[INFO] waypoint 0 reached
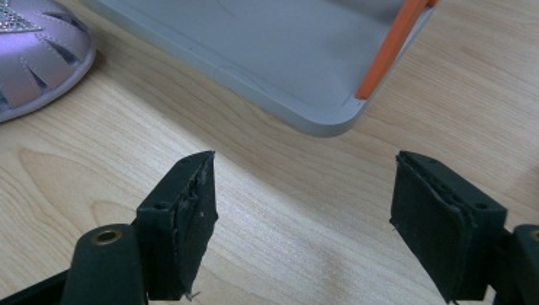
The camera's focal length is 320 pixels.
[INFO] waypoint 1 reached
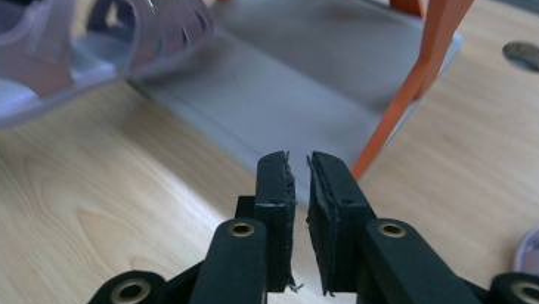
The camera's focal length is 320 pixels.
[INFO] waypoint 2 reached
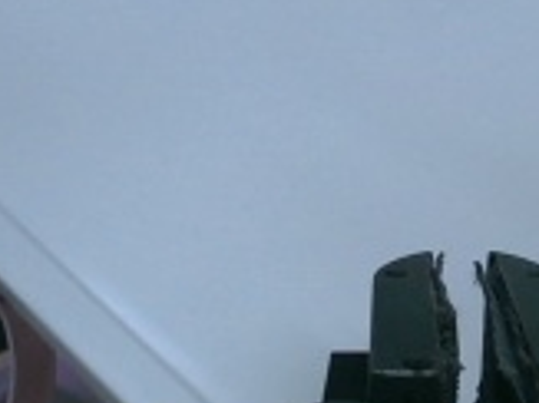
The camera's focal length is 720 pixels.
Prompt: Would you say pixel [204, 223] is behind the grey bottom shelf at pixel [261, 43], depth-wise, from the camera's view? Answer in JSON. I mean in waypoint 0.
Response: {"estimate": false}

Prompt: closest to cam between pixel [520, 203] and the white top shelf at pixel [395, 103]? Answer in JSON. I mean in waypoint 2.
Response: {"estimate": "pixel [520, 203]"}

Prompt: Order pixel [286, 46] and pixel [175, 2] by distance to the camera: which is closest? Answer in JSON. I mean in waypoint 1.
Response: {"estimate": "pixel [175, 2]"}

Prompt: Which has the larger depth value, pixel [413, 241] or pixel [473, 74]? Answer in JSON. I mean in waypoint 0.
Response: {"estimate": "pixel [473, 74]"}

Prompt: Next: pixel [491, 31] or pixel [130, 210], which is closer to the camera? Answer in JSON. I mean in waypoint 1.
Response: {"estimate": "pixel [130, 210]"}

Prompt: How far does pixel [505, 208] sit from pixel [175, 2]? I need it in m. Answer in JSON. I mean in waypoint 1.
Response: {"estimate_m": 0.284}

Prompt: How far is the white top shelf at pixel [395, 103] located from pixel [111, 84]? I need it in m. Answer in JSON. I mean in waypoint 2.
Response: {"estimate_m": 0.069}

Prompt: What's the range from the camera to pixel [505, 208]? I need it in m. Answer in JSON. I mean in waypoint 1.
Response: {"estimate_m": 0.226}

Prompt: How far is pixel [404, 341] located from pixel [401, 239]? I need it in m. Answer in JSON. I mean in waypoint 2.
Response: {"estimate_m": 0.067}

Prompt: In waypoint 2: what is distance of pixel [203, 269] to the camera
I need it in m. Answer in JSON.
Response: {"estimate_m": 0.145}

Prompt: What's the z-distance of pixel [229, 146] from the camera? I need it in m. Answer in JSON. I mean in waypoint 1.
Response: {"estimate_m": 0.244}

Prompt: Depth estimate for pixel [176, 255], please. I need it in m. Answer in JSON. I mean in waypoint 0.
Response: {"estimate_m": 0.070}

